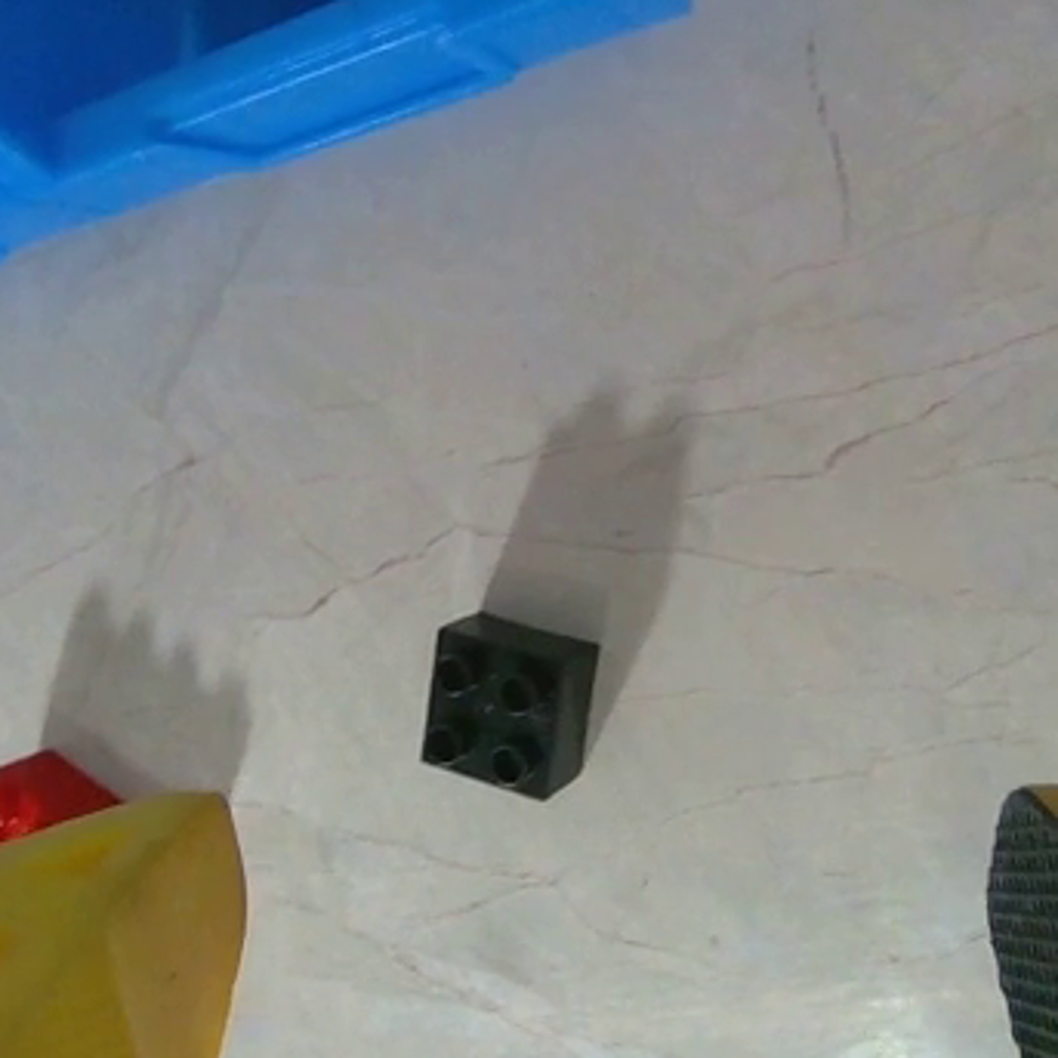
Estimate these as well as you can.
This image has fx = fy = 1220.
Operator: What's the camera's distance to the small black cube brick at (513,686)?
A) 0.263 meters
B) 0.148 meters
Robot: A
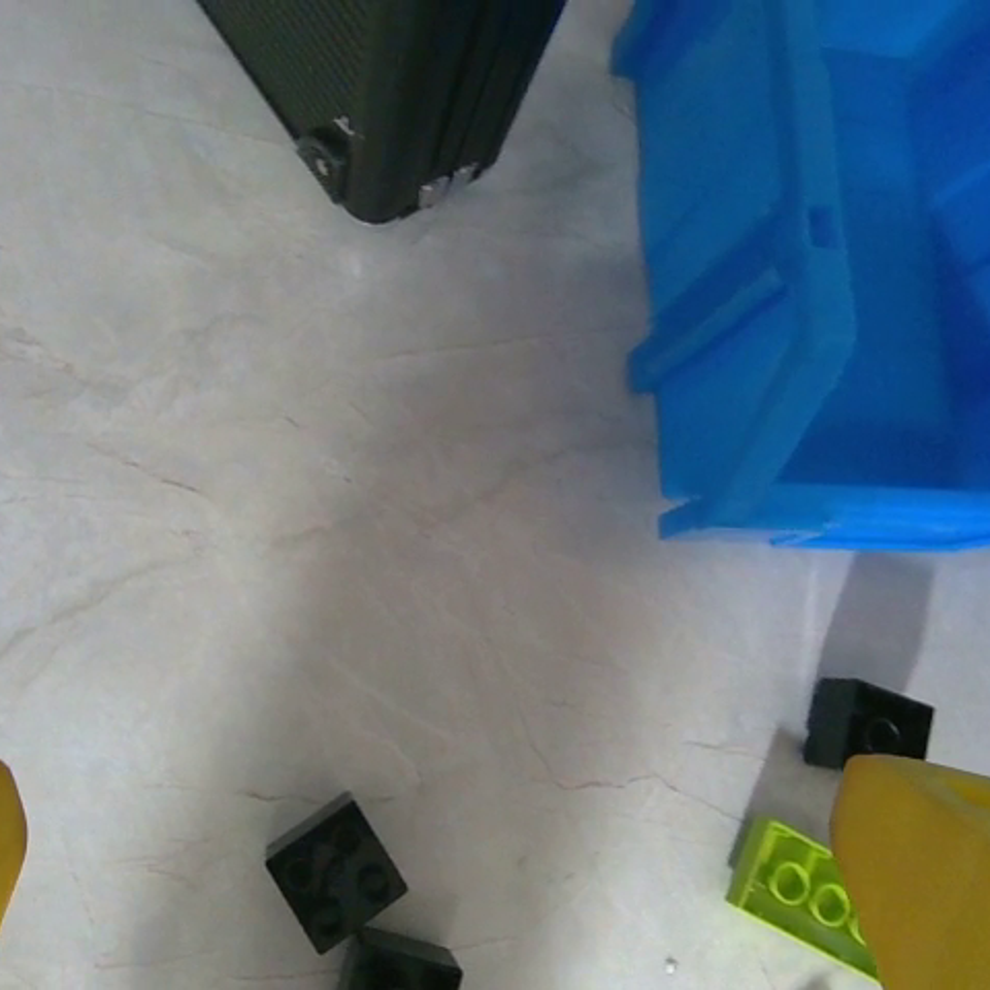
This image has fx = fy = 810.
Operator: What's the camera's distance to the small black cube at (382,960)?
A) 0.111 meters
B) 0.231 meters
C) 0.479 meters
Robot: B
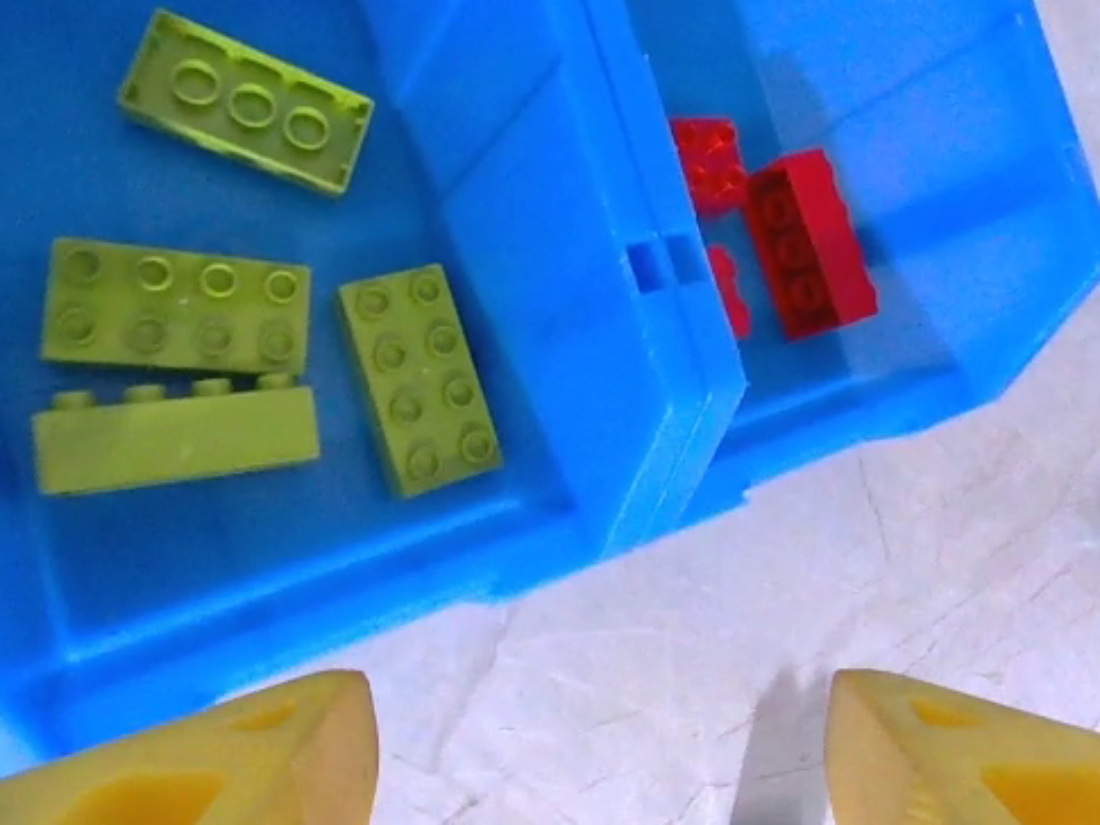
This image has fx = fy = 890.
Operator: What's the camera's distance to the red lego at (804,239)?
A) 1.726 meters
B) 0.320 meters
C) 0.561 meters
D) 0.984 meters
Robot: B
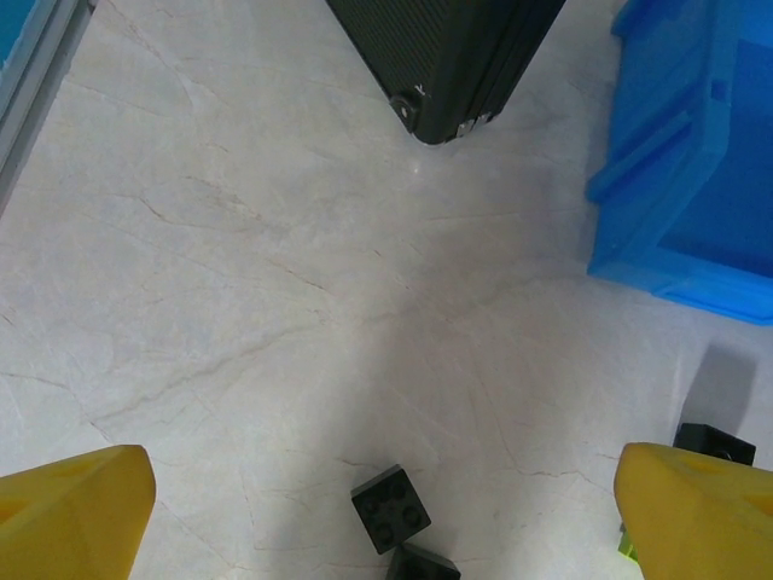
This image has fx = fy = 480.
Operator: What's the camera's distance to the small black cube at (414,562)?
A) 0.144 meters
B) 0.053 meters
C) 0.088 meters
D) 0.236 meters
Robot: D
